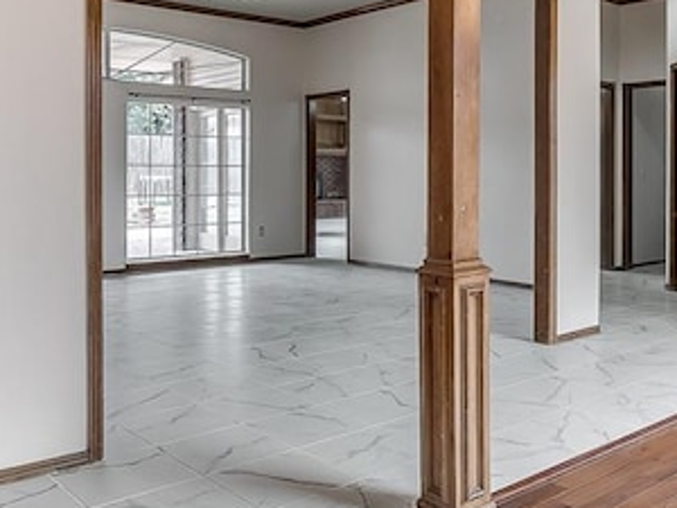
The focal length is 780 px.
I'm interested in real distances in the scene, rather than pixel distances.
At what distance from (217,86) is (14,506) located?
742cm

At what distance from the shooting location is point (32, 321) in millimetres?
2969

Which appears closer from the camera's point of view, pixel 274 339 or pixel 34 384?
pixel 34 384

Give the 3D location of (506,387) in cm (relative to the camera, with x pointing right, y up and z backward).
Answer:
(89, -69, -404)

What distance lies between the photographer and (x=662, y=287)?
7.45m

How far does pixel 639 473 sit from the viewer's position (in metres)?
2.87

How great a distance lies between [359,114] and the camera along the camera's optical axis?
371 inches

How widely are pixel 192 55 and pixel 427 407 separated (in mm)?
7669

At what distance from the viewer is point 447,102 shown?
243 cm

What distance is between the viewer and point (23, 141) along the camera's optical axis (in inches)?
114

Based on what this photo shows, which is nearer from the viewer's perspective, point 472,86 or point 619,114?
point 472,86

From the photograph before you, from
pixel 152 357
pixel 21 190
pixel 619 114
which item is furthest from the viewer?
pixel 619 114

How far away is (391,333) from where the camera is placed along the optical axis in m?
5.55

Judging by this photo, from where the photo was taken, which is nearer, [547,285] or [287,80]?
[547,285]

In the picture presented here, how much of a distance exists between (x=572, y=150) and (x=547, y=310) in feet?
3.59

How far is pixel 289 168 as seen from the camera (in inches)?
401

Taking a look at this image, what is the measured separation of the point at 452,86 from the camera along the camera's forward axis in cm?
242

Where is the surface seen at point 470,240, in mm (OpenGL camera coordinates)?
(433, 46, -2495)

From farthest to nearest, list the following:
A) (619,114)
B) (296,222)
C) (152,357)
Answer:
(296,222), (619,114), (152,357)

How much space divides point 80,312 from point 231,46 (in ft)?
23.1

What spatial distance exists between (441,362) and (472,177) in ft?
1.99

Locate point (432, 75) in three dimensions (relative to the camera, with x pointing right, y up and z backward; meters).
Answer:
(0.31, 0.58, -2.49)

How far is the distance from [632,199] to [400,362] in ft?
17.1
